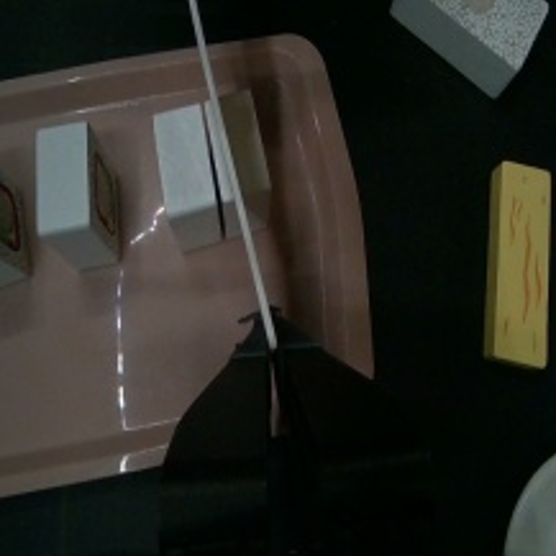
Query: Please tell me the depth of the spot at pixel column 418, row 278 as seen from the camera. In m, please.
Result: around 0.187 meters
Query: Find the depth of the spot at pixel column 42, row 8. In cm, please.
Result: around 19.9 centimeters
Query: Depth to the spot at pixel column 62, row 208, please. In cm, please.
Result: around 14.1 centimeters
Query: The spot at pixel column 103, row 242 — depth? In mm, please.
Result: around 154 millimeters
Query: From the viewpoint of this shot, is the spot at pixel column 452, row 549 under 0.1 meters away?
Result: no
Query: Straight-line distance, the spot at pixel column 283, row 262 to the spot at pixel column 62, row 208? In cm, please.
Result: around 9.0 centimeters
